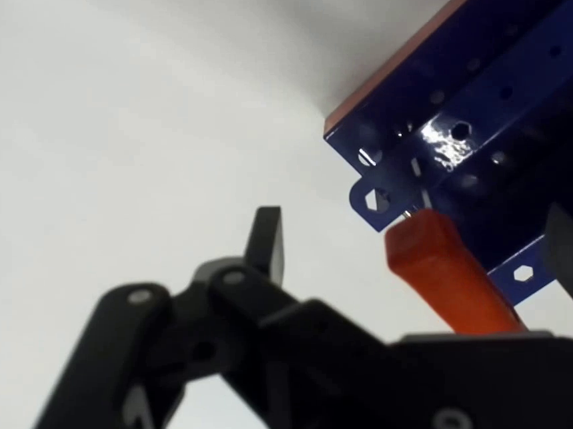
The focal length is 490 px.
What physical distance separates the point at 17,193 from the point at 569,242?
26.9 cm

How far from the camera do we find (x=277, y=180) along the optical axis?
25.8cm

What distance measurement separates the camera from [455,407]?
69 mm

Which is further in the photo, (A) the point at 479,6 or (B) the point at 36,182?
(B) the point at 36,182

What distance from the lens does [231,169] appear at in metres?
0.258

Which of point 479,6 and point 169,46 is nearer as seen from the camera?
point 479,6

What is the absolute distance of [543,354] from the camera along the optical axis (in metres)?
0.085

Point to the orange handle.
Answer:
(443, 275)

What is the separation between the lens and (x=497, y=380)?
3.20 inches

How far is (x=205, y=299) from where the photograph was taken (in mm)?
116

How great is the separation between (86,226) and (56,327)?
0.255 ft

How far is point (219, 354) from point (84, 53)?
0.622ft

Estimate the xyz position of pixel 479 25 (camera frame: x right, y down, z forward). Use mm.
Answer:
(73, -72, 178)

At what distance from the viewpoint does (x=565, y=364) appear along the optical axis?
83mm

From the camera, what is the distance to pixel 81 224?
0.284 m

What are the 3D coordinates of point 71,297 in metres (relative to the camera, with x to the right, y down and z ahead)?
(-0.126, 0.049, 0.307)

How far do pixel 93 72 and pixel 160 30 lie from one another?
1.57 inches

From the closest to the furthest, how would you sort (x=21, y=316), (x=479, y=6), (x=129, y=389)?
(x=129, y=389) < (x=479, y=6) < (x=21, y=316)
